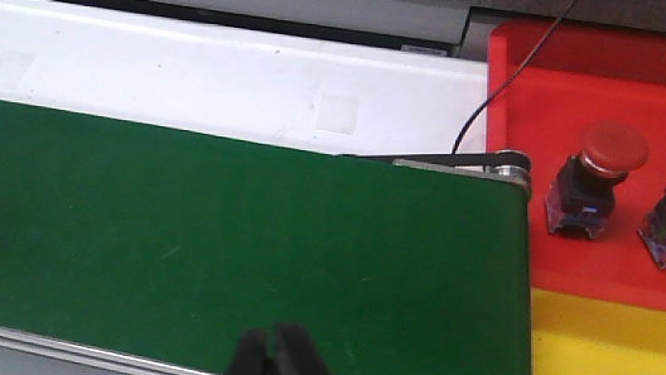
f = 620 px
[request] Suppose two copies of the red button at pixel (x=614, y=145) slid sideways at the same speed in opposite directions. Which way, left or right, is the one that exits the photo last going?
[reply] left
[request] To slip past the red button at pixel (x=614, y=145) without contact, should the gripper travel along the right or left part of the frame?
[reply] left
